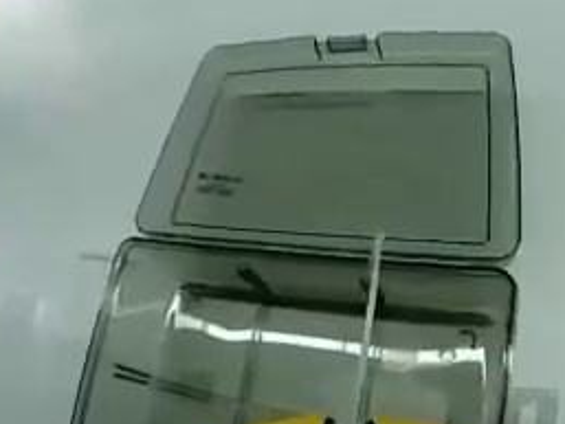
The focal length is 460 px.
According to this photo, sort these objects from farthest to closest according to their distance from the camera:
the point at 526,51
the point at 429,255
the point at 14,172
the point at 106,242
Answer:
the point at 14,172 → the point at 106,242 → the point at 526,51 → the point at 429,255

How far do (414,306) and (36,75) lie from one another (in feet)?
1.39

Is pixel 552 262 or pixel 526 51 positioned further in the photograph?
pixel 526 51

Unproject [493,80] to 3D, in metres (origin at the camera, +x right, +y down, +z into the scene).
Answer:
(0.096, -0.062, 0.193)

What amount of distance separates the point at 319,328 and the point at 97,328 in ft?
0.32

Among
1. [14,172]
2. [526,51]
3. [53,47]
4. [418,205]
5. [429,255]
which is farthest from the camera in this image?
[53,47]

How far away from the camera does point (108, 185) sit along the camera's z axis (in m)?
0.29

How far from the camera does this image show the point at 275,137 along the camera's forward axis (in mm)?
244

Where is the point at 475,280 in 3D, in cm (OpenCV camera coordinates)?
(6.7, 2.4, 15.0)

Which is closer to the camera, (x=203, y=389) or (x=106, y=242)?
(x=203, y=389)

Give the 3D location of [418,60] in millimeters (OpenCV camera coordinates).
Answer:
(66, -76, 214)

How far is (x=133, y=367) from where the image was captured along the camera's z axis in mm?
200

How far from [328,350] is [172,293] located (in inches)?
3.27

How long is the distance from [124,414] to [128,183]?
14.6cm

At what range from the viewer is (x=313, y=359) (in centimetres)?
19.3

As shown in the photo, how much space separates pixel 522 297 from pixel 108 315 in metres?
0.18

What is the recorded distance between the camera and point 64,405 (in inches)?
8.88

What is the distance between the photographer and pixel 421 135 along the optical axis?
21.9 cm

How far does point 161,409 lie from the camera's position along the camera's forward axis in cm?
20.5

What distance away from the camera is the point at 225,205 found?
8.49 inches

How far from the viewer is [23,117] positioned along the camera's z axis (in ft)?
1.25

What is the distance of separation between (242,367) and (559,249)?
0.15 metres
